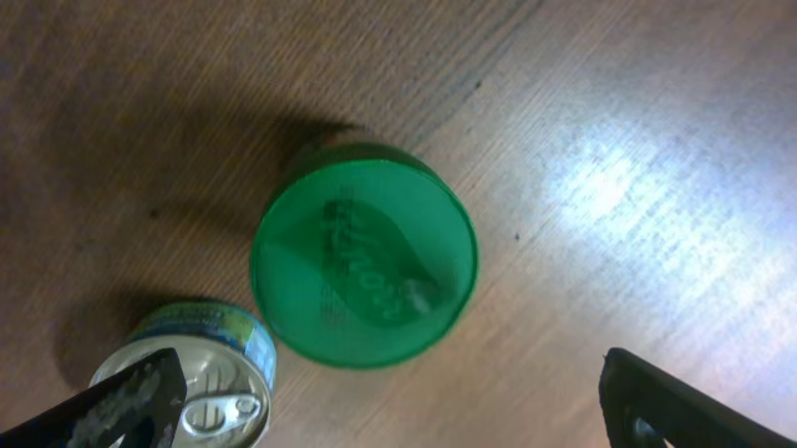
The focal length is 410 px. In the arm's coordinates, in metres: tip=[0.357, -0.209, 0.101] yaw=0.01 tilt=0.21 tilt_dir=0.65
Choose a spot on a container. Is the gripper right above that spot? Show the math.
Container: pixel (366, 253)
Going straight down, the gripper lands at: (379, 312)
Gap right in the picture ≈ -0.004 m
Gap up in the picture ≈ 0.019 m
Picture right, in the arm's axes = (cos(yaw), sin(yaw)) = (cos(0.01), sin(0.01)) = (1.000, 0.010)
Picture up, in the arm's axes = (-sin(yaw), cos(yaw)) = (-0.010, 1.000)
Move = gap right × picture right + gap up × picture up = -0.004 × (1.000, 0.010) + 0.019 × (-0.010, 1.000) = (-0.004, 0.019) m
Goal = tip + move = (0.357, -0.209) + (-0.004, 0.019) = (0.353, -0.190) m
Length of the move = √((-0.004)² + 0.019²) = 0.019 m
Lined up (within 0.02 m)? 0.019 < 0.02, so yes
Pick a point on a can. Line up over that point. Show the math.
Can: pixel (219, 340)
Going straight down, the gripper lands at: (379, 312)
Gap right in the picture ≈ -0.063 m
Gap up in the picture ≈ -0.038 m
Picture right, in the arm's axes = (cos(yaw), sin(yaw)) = (cos(0.01), sin(0.01)) = (1.000, 0.010)
Picture up, in the arm's axes = (-sin(yaw), cos(yaw)) = (-0.010, 1.000)
Move = gap right × picture right + gap up × picture up = -0.063 × (1.000, 0.010) + (-0.038) × (-0.010, 1.000) = (-0.063, -0.039) m
Goal = tip + move = (0.357, -0.209) + (-0.063, -0.039) = (0.294, -0.248) m
Length of the move = √((-0.063)² + (-0.039)²) = 0.074 m
Lined up before moving (within 0.02 m)? 0.074 ≥ 0.02, so no
